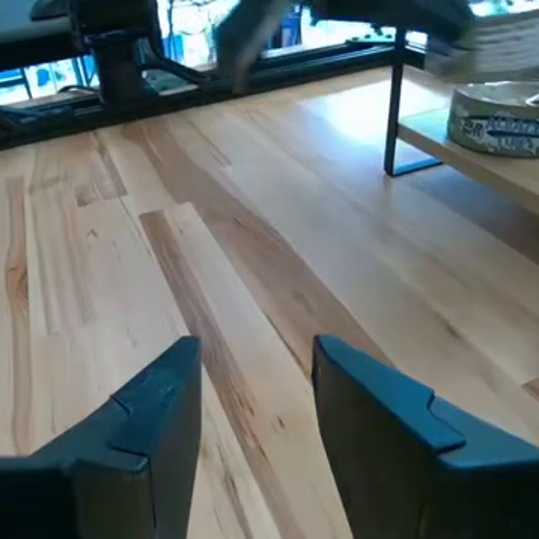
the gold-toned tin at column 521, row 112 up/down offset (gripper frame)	up 4.3cm
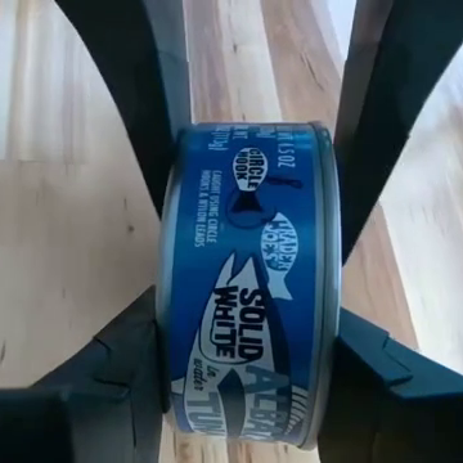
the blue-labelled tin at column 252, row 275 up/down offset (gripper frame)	up 2.1cm
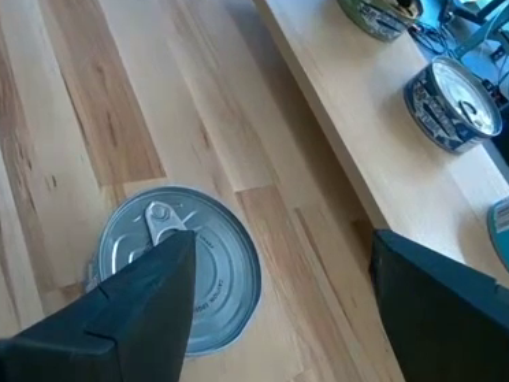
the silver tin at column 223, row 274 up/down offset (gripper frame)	down 7.4cm
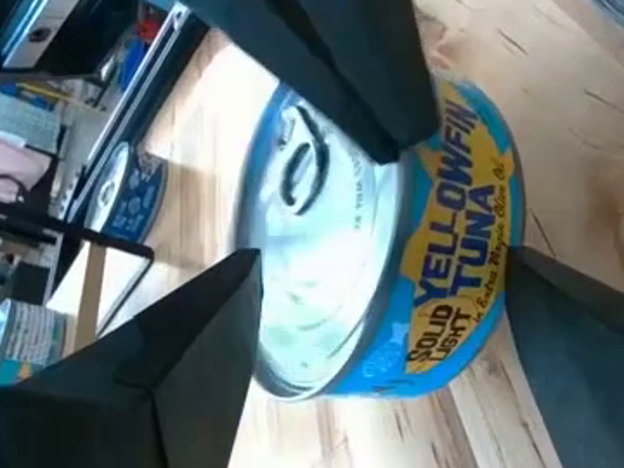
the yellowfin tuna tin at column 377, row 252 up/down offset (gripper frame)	up 1.2cm
